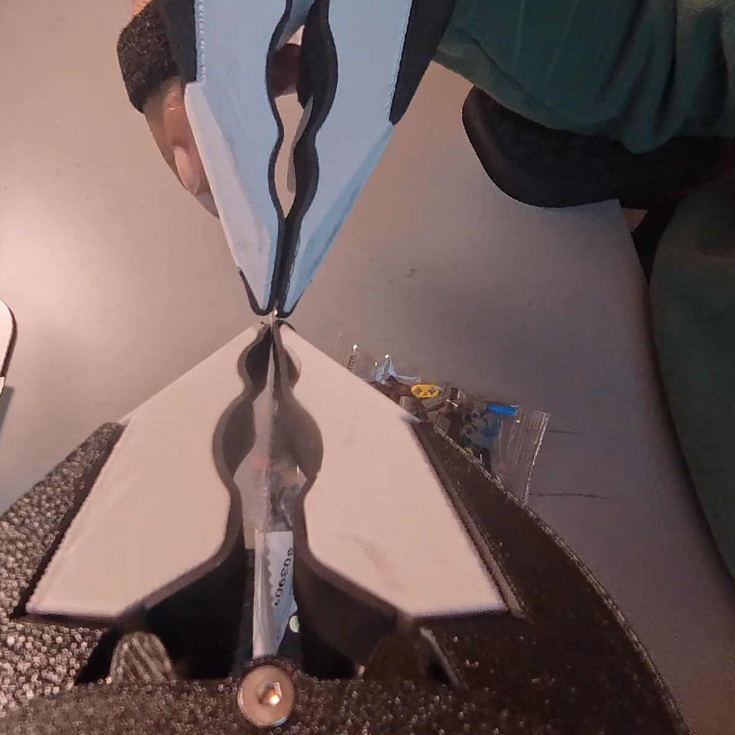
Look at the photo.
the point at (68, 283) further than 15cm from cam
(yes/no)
Yes.
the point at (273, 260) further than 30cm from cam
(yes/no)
No.
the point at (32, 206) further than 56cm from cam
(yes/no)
No.
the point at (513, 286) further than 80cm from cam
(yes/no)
No.
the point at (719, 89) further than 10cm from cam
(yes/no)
Yes.
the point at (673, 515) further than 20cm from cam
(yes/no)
Yes.
